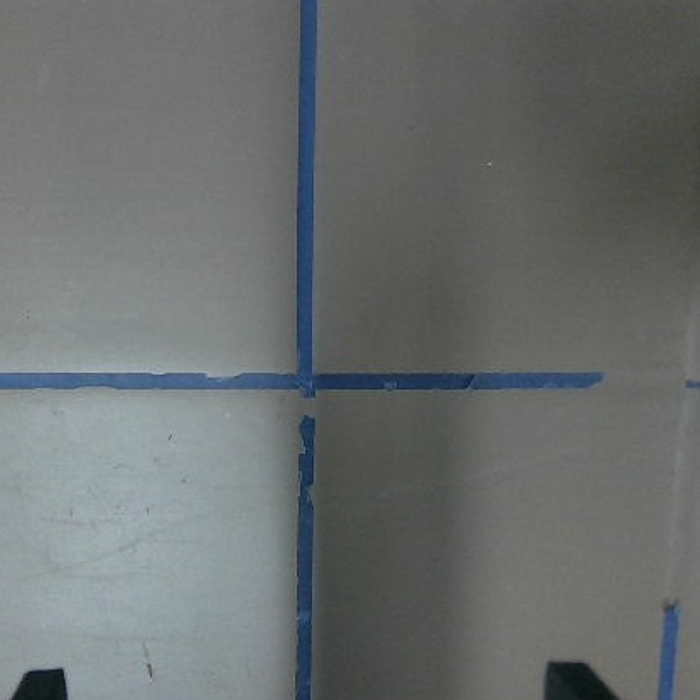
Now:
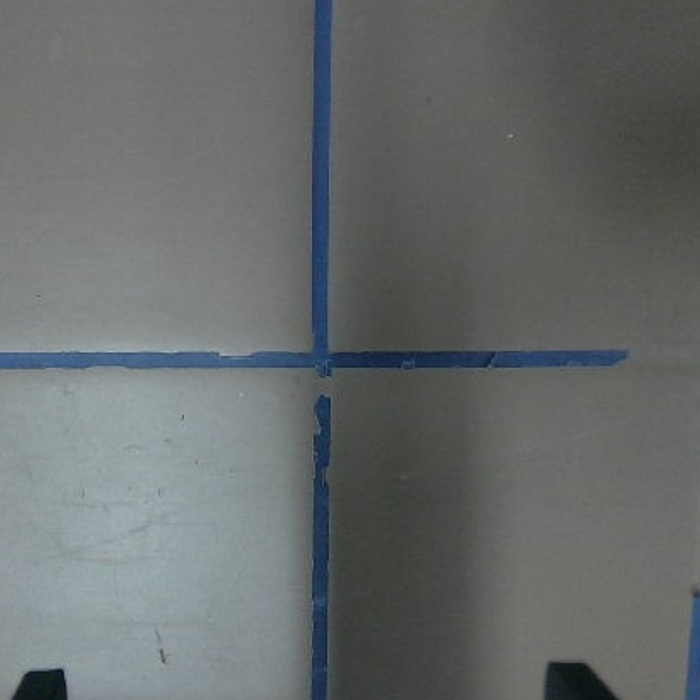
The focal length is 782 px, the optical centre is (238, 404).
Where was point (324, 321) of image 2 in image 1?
[309, 343]
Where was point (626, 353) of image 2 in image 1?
[601, 375]
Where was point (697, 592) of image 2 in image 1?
[668, 607]
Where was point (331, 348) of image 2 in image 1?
[315, 370]
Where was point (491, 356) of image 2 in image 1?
[470, 378]
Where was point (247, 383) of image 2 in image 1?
[233, 404]
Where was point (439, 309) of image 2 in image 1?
[420, 332]
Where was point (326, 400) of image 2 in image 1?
[310, 421]
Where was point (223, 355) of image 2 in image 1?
[210, 376]
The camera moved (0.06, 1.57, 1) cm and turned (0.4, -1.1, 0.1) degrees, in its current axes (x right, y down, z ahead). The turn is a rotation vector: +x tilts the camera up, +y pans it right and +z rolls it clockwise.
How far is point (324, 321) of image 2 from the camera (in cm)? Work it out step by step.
Same point in image 1: (309, 343)
Lens distortion: small
With the camera's turn undone = (309, 343) rotated by (-0.4, 1.1, -0.1) degrees = (324, 348)
Disparity in y = 348 - 321 = 27 px
Pixels from centre = 348 - 404 = -56 px
Depth = (focal length × move down - pixels from centre × move ahead) / disparity = (782 × 1.57 - (-56) × 1) / 27 = (1227.74 - (-56)) / 27 = 1283.74 / 27 = 47.5 cm
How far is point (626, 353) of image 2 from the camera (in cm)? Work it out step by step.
Same point in image 1: (601, 375)
Lens distortion: small
With the camera's turn undone = (601, 375) rotated by (-0.4, 1.1, -0.1) degrees = (619, 380)
Disparity in y = 380 - 353 = 27 px
Pixels from centre = 380 - 404 = -24 px
Depth = (focal length × move down - pixels from centre × move ahead) / disparity = (782 × 1.57 - (-24) × 1) / 27 = (1227.74 - (-24)) / 27 = 1251.74 / 27 = 46.4 cm
